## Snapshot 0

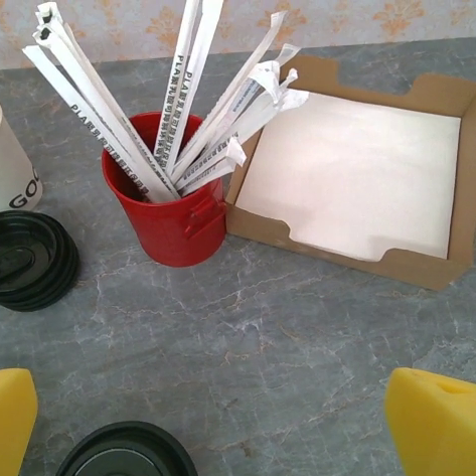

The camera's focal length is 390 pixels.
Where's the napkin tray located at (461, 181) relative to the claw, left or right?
I'd say right.
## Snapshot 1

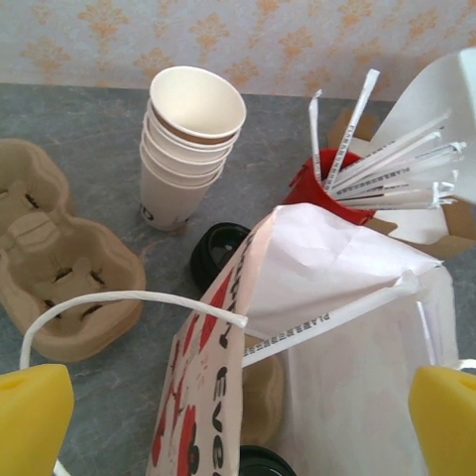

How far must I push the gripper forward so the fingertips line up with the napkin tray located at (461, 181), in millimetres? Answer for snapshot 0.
294 millimeters or so.
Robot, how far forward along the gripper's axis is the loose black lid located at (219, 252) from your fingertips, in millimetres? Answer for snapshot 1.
The loose black lid located at (219, 252) is 316 millimeters ahead.
